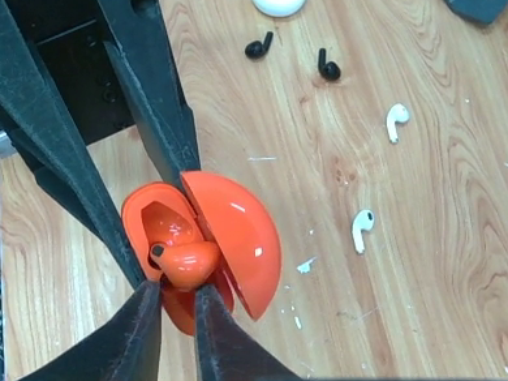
Robot, how far are your fingertips from the orange earbud at pixel (186, 264) (cm)? Reply in plain English. -> Measured at the fingertips, my distance to the orange earbud at pixel (186, 264) is 1.5cm.
The gripper needs to line up with the white earbud at pixel (399, 114); what side-to-side move does that take (cm)? Reply in plain English. -> Lining my fingers up with the white earbud at pixel (399, 114) takes a sideways move of 17.1cm right.
How far in the gripper's pointing direction does the white earbud at pixel (399, 114) lie beyond the fingertips (cm)? Reply in plain English. -> Along the gripper's pointing direction, the white earbud at pixel (399, 114) lies ahead of the fingertips by 25.9cm.
